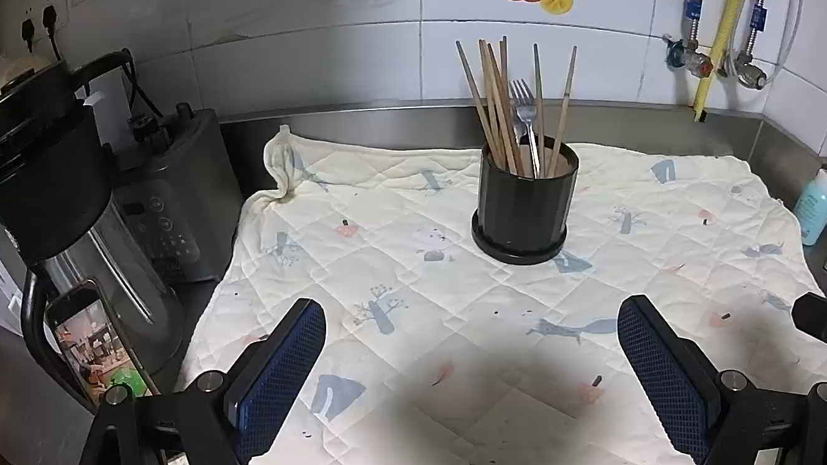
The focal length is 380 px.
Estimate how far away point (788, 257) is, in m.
0.406
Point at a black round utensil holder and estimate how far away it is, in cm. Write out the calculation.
Location: (518, 224)
Opposite edges: (478, 195), (569, 208)
Apparent span = √((569 - 478)² + (208 - 195)²) = 92 px
Real span ≈ 9.7 cm
Distance from the camera = focal length × real span / apparent span = 380 × 9.7 / 92 = 40.1 cm
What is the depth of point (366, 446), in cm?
24.0
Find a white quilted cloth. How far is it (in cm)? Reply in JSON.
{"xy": [473, 417], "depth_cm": 26.8}
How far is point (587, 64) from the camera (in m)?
0.506
